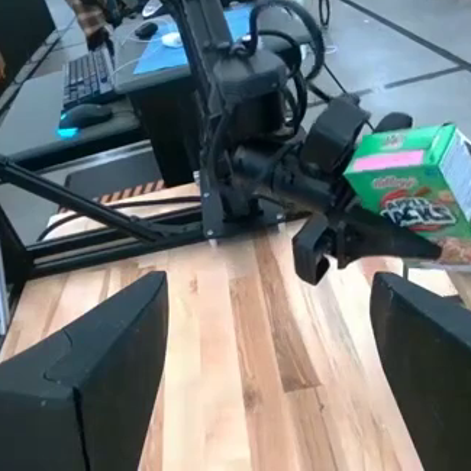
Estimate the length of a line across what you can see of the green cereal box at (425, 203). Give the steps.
Physical span ~ 12.4 cm
Endpoints: (392, 132), (456, 270)
Span in pixels = sqrt((456 - 392)**2 + (270 - 132)**2) = 152 px
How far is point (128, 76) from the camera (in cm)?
101.7
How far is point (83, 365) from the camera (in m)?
0.063
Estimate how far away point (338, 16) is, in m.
4.636
